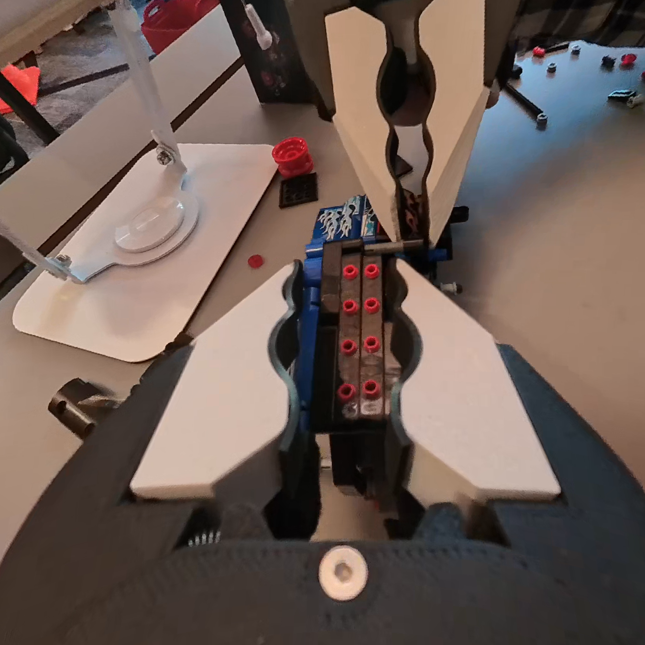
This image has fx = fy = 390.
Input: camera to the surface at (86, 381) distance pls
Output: roughly 27.5 cm
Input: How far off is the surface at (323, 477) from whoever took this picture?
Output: roughly 19.9 cm
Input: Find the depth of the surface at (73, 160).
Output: roughly 45.2 cm
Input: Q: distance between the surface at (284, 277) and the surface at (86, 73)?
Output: roughly 346.4 cm
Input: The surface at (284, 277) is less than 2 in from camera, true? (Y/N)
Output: N
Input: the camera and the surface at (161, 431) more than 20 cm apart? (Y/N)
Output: N
